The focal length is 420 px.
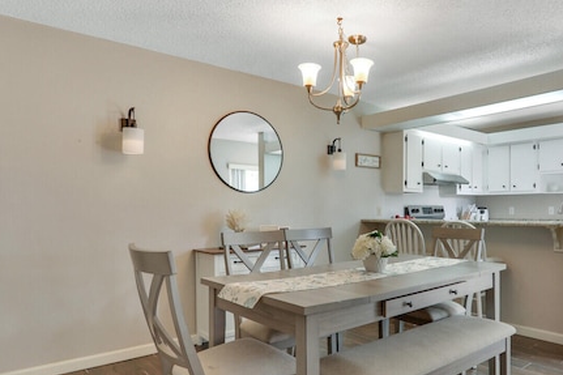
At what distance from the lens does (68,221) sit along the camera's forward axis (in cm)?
324

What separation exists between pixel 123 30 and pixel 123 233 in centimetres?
151

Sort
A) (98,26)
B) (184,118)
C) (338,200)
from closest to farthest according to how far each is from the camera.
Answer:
(98,26)
(184,118)
(338,200)

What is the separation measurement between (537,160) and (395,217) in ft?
7.60

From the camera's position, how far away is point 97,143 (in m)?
3.36

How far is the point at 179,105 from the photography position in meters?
3.73

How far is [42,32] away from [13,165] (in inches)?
37.3

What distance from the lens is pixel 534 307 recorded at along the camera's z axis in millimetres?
3438

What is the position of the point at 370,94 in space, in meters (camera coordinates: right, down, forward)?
(1.02, -1.05, 4.67)

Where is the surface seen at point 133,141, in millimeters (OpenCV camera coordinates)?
(-1082, -343, 3314)

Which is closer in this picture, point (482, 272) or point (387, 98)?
point (482, 272)

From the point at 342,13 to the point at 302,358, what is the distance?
6.92 ft

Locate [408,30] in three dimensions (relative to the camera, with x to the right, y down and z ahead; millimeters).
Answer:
(919, -1132, 2941)

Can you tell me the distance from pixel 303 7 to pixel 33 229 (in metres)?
2.36

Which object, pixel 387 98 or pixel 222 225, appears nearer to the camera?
pixel 222 225

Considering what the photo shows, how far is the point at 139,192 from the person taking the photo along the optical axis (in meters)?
3.53

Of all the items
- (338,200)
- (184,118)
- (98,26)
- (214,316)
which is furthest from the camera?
(338,200)

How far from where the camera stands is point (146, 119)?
357cm

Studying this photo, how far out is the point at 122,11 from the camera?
2.89 m

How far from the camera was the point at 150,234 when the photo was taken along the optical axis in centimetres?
357

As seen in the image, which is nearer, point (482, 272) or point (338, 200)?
point (482, 272)

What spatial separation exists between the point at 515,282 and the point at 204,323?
277 centimetres

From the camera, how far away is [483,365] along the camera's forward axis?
297 cm
